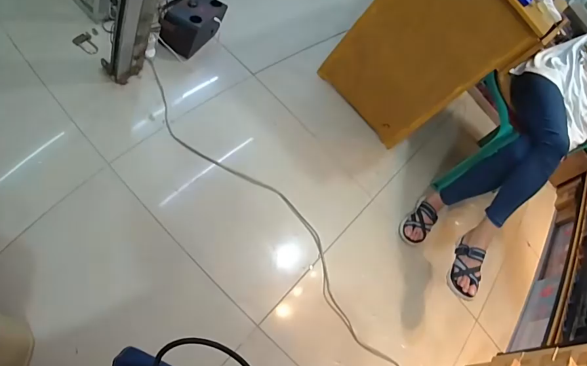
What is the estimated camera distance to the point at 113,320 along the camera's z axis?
84.0 centimetres

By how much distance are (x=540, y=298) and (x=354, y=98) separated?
1.124m

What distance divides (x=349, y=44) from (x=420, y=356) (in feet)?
3.514

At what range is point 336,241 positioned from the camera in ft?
3.953

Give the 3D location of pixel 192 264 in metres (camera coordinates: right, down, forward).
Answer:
(-0.258, 0.202, 0.988)

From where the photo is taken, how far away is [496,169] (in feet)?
3.819

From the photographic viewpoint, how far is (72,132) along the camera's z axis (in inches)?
39.66

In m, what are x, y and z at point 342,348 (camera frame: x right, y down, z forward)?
(0.135, 0.458, 1.050)

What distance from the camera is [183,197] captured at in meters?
1.051

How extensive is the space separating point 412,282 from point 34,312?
1139 millimetres

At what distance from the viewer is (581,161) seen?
180.4 cm

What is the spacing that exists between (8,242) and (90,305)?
0.291 metres

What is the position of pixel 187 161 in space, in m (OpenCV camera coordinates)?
(-0.295, -0.067, 1.104)

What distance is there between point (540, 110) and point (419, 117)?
1.422ft

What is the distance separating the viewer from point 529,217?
176.5cm

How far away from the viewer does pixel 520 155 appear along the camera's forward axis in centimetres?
107.9

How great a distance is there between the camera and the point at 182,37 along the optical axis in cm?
119.9
